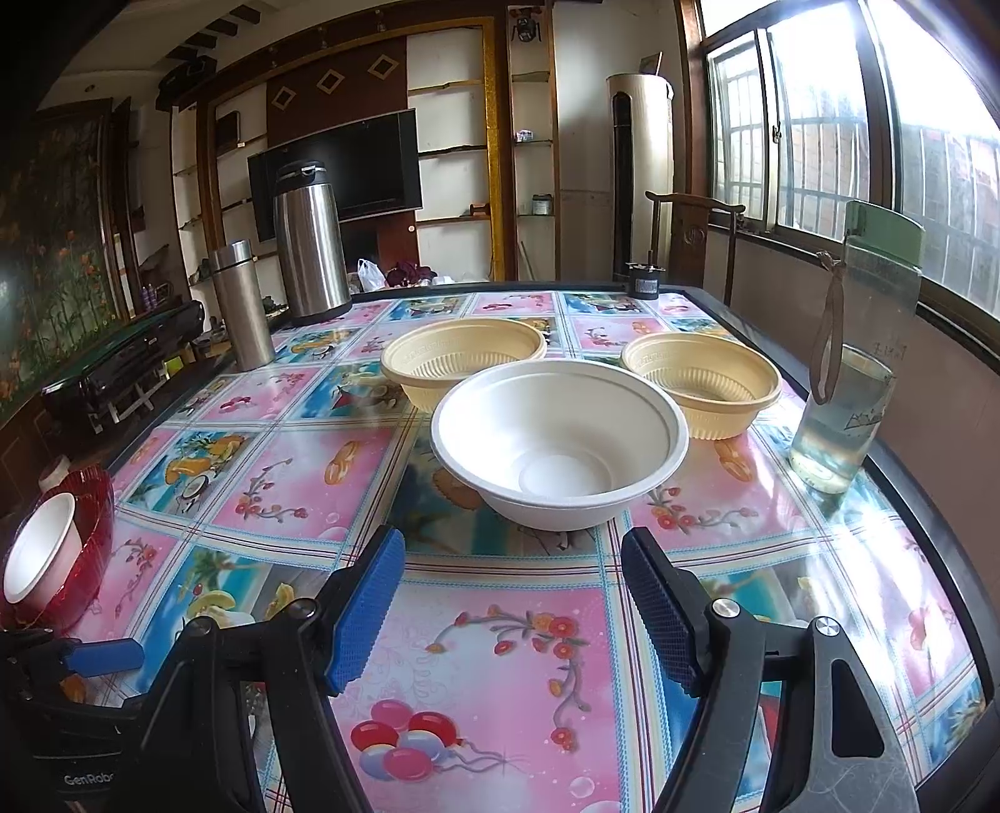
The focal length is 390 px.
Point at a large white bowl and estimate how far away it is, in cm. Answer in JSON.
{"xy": [559, 441], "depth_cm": 28.1}
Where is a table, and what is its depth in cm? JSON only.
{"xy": [269, 481], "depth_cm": 26.0}
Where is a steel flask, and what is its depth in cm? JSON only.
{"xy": [240, 307], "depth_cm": 41.6}
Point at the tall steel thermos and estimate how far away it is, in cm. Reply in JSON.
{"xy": [310, 241], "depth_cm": 54.8}
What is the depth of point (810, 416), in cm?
21.8
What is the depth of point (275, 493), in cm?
24.9
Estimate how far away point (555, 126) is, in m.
1.71
